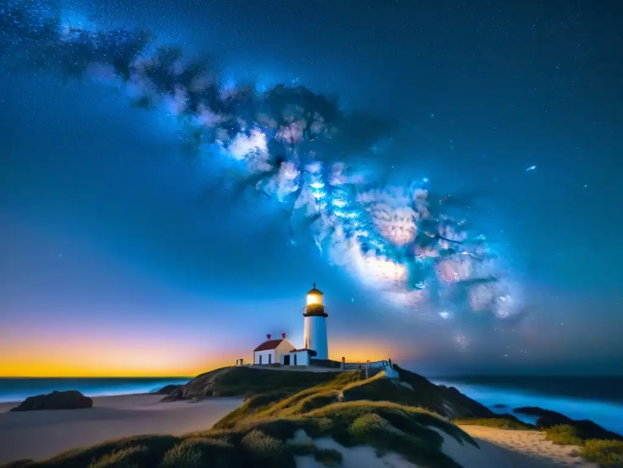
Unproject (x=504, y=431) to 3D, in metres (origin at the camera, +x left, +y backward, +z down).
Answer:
(-11.59, -22.56, 11.84)

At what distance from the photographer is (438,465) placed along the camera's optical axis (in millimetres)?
11109

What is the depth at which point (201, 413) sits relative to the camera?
29641mm

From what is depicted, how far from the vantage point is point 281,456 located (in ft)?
31.3

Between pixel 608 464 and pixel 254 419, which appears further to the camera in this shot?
pixel 254 419

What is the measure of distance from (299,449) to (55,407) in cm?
3163

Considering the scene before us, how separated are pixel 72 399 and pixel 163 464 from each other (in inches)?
1287

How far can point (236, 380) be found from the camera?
41.9 m

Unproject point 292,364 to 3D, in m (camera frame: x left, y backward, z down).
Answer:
(2.40, -48.59, 16.78)

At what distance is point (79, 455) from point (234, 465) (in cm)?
354

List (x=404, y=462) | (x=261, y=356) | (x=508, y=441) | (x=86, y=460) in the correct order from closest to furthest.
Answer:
(x=86, y=460) → (x=404, y=462) → (x=508, y=441) → (x=261, y=356)

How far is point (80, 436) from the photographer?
787 inches

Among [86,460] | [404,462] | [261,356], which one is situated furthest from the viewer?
[261,356]

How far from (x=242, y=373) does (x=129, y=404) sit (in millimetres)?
12347

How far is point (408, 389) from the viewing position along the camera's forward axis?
101 feet

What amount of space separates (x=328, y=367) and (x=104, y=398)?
31.0 metres

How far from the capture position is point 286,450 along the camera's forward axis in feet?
32.4

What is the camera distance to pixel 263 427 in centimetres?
1105

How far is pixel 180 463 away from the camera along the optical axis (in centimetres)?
814

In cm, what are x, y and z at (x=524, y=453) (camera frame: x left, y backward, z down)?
(-929, -1639, 953)

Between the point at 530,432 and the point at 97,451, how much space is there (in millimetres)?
23085

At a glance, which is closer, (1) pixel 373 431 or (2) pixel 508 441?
(1) pixel 373 431

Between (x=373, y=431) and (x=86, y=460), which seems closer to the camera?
(x=86, y=460)
